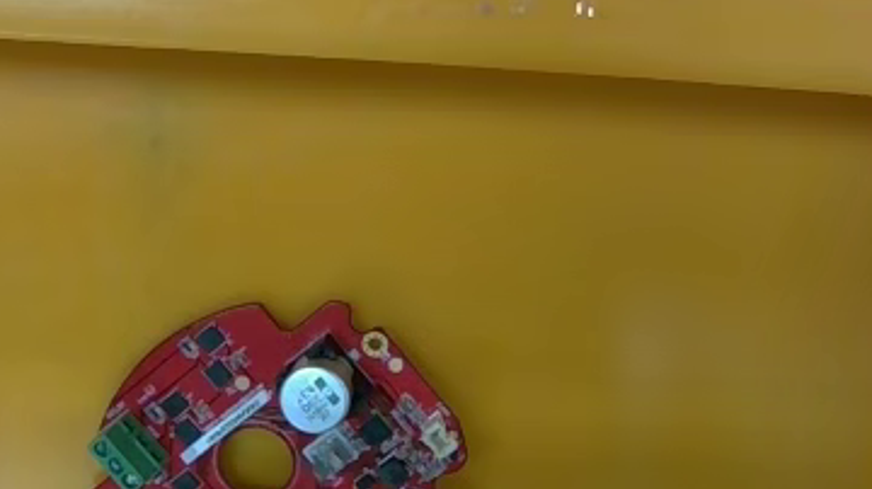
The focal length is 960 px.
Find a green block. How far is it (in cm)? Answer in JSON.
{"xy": [124, 451], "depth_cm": 23.3}
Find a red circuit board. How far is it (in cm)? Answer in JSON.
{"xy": [393, 444], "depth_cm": 23.1}
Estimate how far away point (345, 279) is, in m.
0.228
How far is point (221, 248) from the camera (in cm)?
22.5
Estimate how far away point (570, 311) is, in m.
0.232
